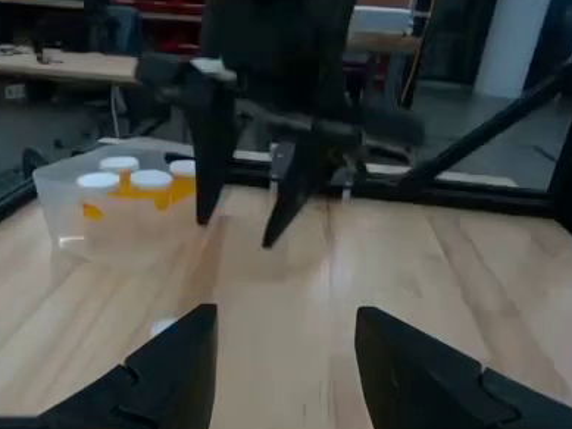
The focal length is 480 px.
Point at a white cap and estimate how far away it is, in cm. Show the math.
Position in the image: (152, 179)
Edge pixels: (130, 179), (171, 179)
Size in pixels = 171 − 130 = 41 px
Actual size ≈ 4.4 cm
Depth = focal length × actual size / size in pixels = 480 × 4.4 / 41 = 51.5 cm
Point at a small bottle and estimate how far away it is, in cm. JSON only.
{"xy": [122, 165], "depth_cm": 55.8}
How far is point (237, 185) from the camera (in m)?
0.722
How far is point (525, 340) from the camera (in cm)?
42.4
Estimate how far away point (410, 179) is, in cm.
70.4
